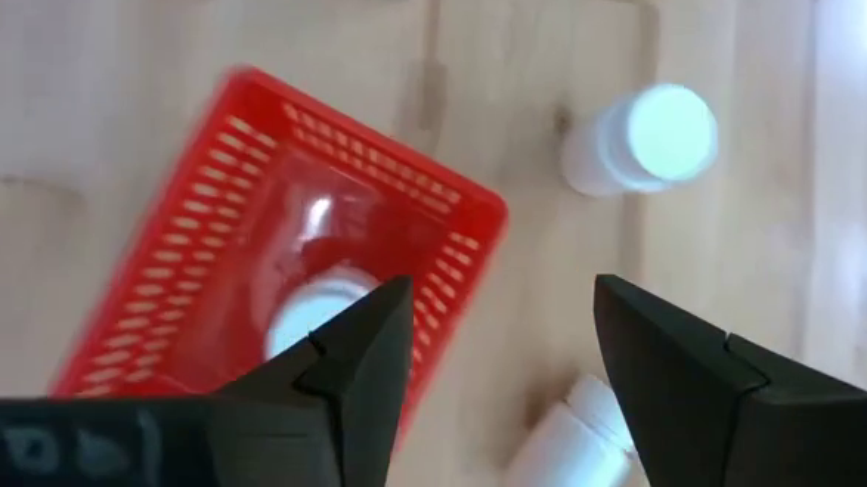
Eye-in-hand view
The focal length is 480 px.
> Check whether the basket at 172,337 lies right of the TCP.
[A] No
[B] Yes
A
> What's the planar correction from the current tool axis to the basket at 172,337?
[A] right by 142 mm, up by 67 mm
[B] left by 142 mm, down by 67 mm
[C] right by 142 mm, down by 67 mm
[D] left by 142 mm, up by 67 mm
B
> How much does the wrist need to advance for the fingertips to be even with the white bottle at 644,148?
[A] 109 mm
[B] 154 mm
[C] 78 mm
C
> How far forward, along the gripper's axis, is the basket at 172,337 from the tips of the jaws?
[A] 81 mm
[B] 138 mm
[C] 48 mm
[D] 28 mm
A
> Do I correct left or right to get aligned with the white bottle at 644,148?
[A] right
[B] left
A
